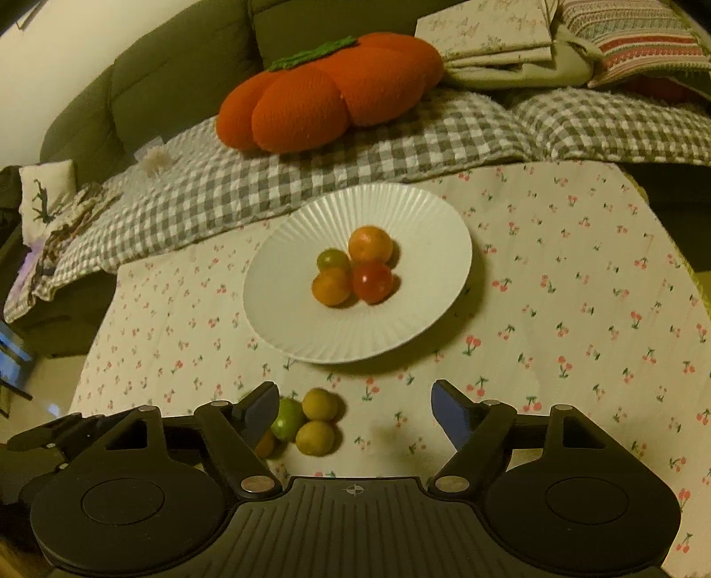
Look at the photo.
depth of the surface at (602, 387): 7.6 inches.
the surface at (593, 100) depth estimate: 13.3 inches.
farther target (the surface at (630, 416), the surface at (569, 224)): The surface at (569, 224).
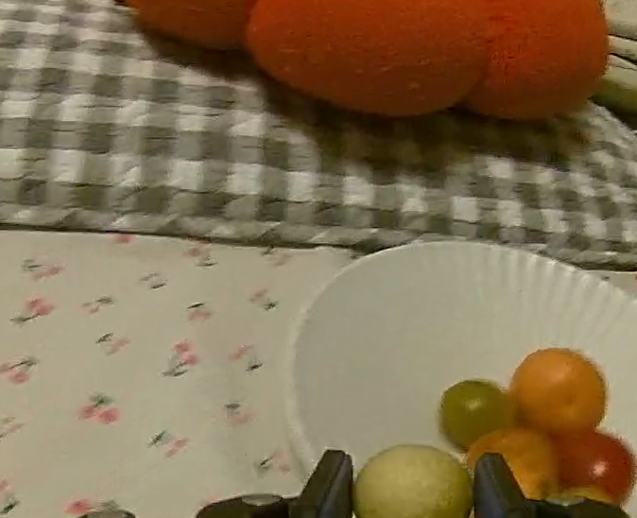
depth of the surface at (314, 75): 14.1 inches.
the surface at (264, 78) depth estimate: 15.7 inches.
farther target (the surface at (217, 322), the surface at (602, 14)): The surface at (602, 14).
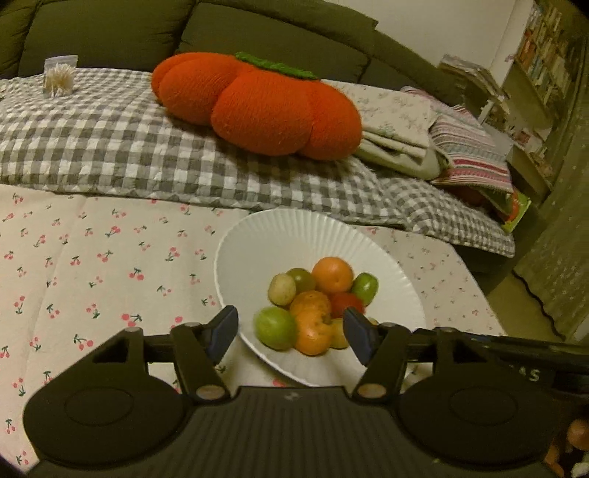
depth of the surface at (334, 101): 14.3 inches.
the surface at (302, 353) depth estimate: 7.9 inches.
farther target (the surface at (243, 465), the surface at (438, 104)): The surface at (438, 104).
